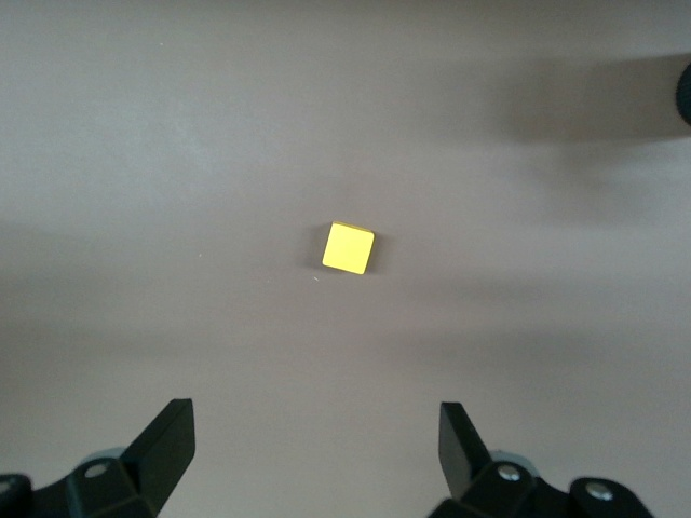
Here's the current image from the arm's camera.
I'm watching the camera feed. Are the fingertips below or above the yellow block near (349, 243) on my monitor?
The fingertips appear below the yellow block near (349, 243) in the picture.
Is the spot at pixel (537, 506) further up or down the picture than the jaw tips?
The spot at pixel (537, 506) is further down in the picture.
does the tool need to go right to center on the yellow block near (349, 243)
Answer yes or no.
Yes
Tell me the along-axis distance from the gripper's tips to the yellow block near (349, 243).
Something like 32.2 centimeters.
